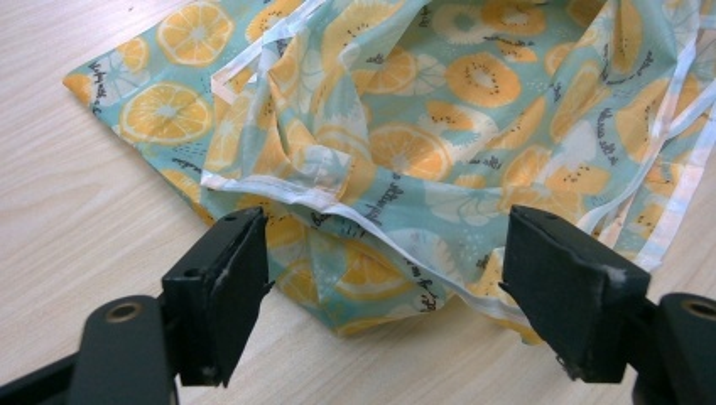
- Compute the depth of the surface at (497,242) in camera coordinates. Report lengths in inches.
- Roughly 5.9 inches.
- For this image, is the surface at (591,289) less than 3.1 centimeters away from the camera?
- No.
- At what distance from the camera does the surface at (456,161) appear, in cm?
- Its depth is about 20.0 centimeters.
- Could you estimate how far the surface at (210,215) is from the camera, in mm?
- 176 millimeters or so.
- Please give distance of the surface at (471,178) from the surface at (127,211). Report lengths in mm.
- I get 179 millimeters.
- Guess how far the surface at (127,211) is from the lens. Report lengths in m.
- Somewhere near 0.188 meters.
